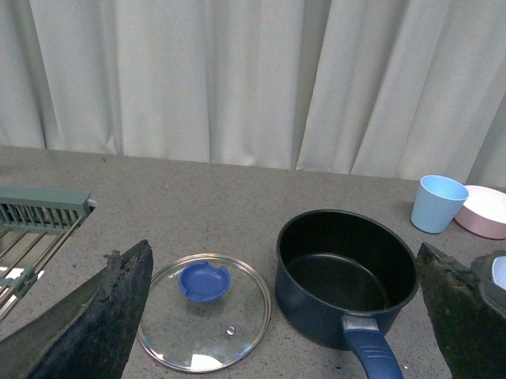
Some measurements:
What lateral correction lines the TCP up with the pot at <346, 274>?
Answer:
12.5 cm right
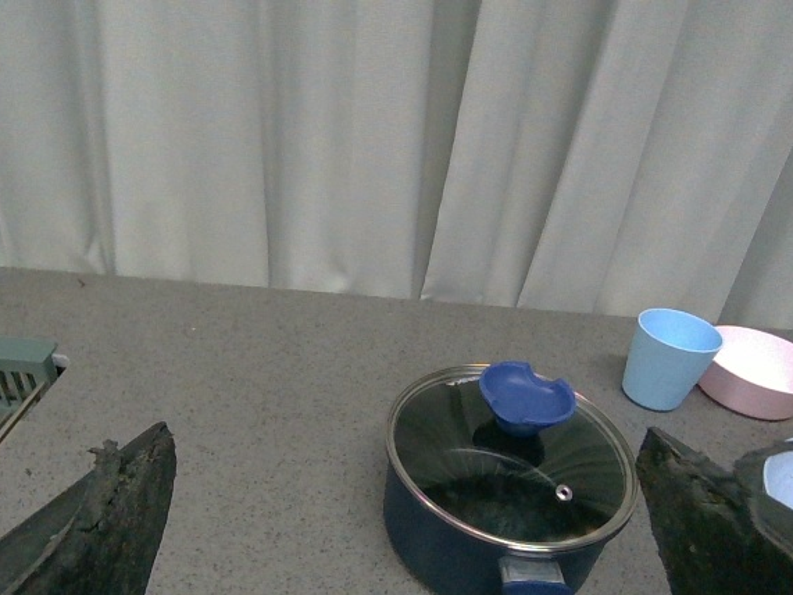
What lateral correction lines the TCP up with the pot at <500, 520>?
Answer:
7.9 cm right
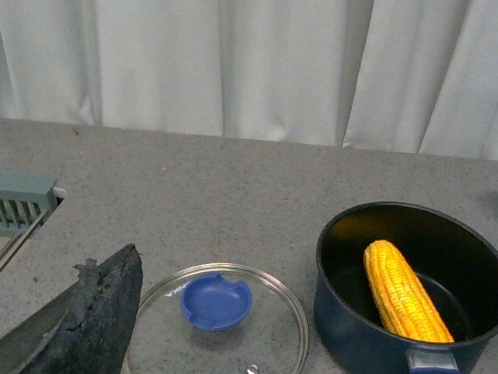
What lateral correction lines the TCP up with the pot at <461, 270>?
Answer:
16.9 cm right
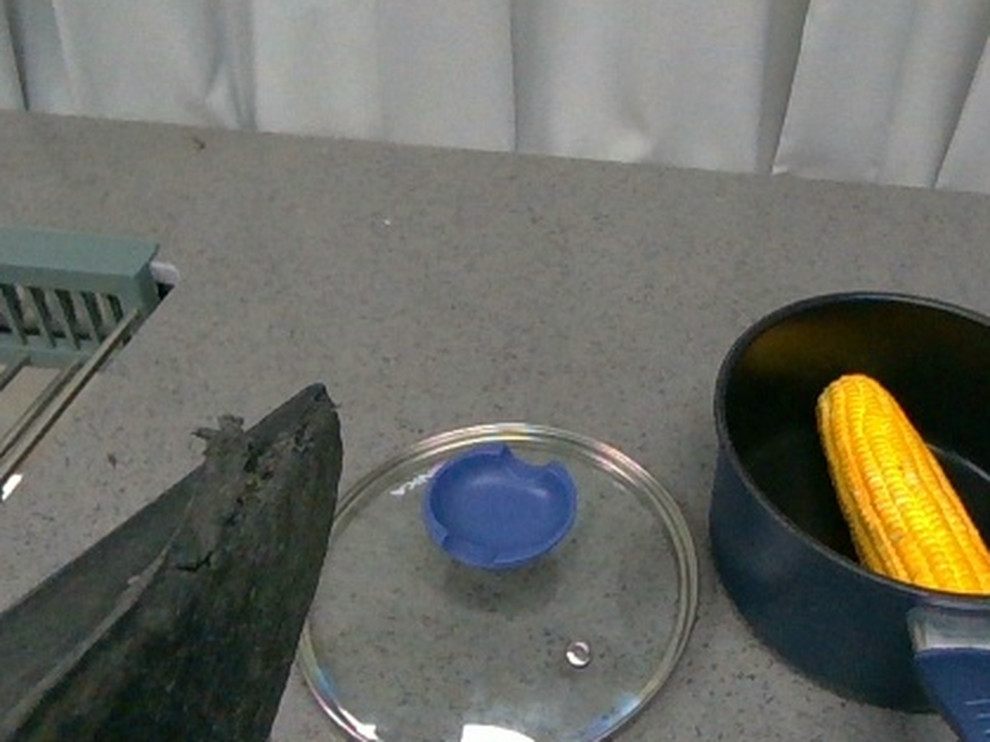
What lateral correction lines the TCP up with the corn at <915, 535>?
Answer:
9.7 cm right
